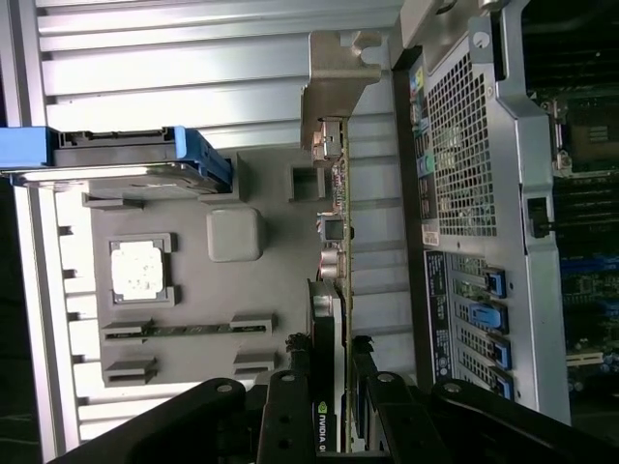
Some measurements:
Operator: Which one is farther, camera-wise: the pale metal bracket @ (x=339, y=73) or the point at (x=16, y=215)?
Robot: The point at (x=16, y=215).
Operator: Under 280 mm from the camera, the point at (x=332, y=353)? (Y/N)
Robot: Y.
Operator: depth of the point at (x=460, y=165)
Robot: Approximately 25.2 cm.
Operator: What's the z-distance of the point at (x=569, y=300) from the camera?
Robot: Approximately 34.1 cm.
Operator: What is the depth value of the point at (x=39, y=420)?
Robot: Approximately 36.0 cm.
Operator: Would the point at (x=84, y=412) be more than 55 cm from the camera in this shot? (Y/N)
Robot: N.
